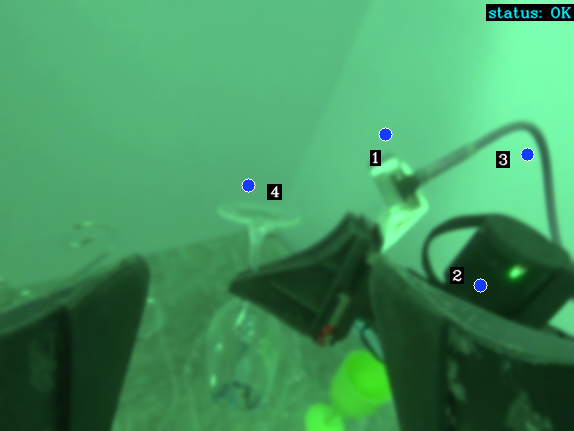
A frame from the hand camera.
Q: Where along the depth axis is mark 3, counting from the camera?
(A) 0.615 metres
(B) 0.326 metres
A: (A)
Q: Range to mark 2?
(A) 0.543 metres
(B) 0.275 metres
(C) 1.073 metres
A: (B)
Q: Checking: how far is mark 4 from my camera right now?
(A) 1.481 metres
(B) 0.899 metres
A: (B)
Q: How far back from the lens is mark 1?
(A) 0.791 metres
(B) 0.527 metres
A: (A)
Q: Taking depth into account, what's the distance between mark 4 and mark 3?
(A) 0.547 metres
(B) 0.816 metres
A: (A)
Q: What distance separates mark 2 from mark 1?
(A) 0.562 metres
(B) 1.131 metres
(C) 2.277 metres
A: (A)
